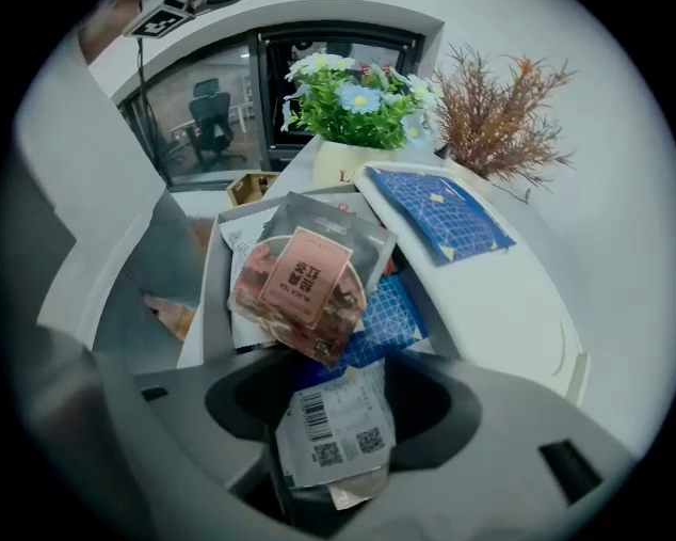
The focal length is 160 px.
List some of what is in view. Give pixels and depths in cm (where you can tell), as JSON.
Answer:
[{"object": "white packet", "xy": [332, 433]}, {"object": "red packet", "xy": [305, 281], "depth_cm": 8.3}]

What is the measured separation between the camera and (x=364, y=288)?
0.08 meters

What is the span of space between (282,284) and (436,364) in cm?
8.4

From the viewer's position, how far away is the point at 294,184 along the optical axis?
0.780 feet

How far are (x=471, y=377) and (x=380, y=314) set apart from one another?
0.215ft

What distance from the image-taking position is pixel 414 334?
0.10 metres

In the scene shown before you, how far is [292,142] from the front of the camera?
1.00 m

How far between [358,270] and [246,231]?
9.0cm

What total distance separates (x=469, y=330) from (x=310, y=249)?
0.09 metres

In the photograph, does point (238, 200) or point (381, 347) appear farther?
point (238, 200)

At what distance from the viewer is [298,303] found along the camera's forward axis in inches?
3.20

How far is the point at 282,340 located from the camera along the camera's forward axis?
81mm

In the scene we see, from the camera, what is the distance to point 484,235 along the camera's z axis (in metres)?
0.08

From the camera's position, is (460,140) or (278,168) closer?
(460,140)

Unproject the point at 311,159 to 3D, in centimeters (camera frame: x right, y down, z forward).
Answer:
(-5.6, -23.5, 29.8)

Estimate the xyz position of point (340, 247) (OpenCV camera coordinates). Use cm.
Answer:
(0.1, -1.3, 8.6)

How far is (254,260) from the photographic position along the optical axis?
0.09 metres

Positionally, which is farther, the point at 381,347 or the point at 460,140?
the point at 460,140
